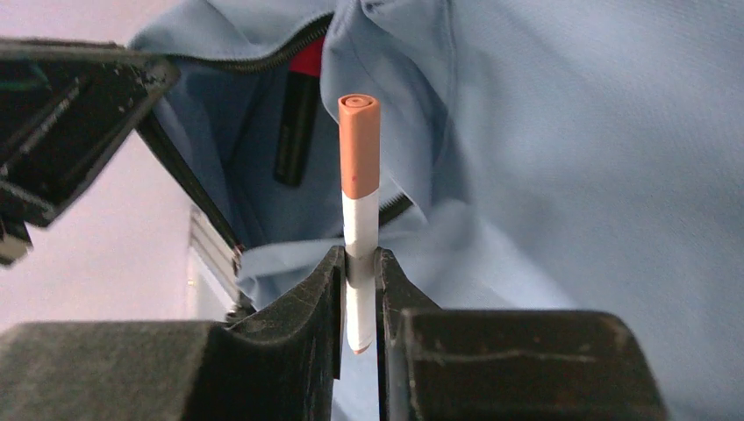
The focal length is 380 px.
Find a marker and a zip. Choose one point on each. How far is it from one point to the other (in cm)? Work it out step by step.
Marker: at (357, 105), depth: about 10.8 cm
Zip: at (151, 131), depth: about 17.7 cm
Difference in the image plane: about 10.1 cm
Depth difference = 17.7 - 10.8 = 6.9 cm
Total distance = sqrt(difference in the image plane^2 + depth difference^2) = sqrt(10.1^2 + 6.9^2) = 12.2 cm
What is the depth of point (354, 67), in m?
0.151
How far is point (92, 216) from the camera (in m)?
0.521
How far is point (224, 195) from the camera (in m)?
0.229
